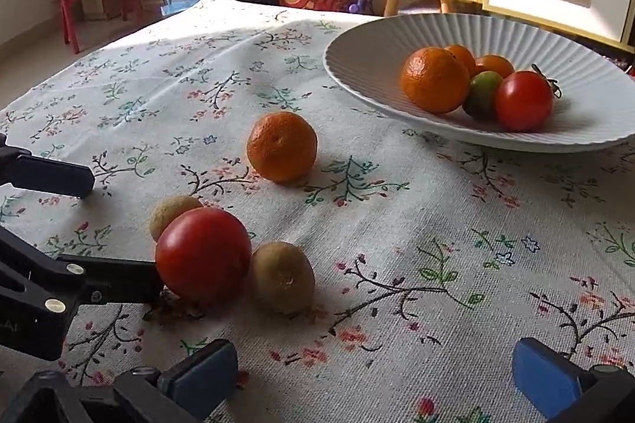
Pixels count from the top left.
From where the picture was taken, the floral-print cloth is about 7.2 inches away.
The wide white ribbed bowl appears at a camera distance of 10.3 inches.
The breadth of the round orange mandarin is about 1.4 inches.
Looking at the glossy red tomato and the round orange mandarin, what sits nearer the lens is the glossy red tomato.
